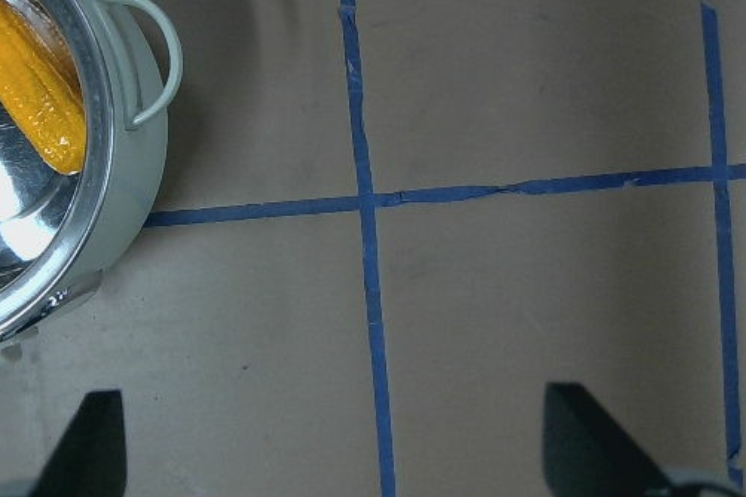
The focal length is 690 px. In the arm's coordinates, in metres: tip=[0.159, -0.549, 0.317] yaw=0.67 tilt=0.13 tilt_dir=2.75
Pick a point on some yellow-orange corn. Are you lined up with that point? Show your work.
Yellow-orange corn: pixel (39, 87)
Where the gripper would land: (326, 245)
Error right in the image ~ -0.168 m
Error up in the image ~ 0.104 m
Image right, in the arm's axes = (cos(yaw), sin(yaw)) = (cos(0.67), sin(0.67)) = (0.784, 0.621)
Image up, in the arm's axes = (-sin(yaw), cos(yaw)) = (-0.621, 0.784)
Move = error right * image right + error up * image up = -0.168 * (0.784, 0.621) + 0.104 * (-0.621, 0.784) = (-0.196, -0.023) m
New position = tip + move = (0.159, -0.549) + (-0.196, -0.023) = (-0.037, -0.572) m
Length of the move = sqrt((-0.196)**2 + (-0.023)**2) = 0.197 m
Lined up (within 0.02 m)? 0.197 >= 0.02, so no
